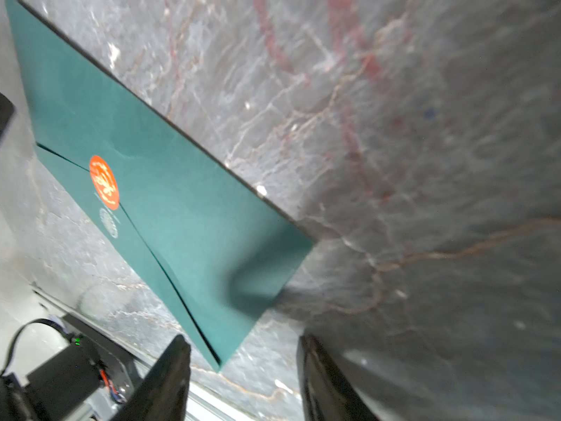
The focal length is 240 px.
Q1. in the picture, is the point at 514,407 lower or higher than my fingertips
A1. lower

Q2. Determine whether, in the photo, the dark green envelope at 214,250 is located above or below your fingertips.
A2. above

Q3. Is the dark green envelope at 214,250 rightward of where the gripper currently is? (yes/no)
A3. no

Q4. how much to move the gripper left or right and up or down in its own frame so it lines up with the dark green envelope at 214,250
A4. left: 16 millimetres / up: 25 millimetres

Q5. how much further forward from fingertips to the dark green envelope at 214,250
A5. approx. 26 millimetres

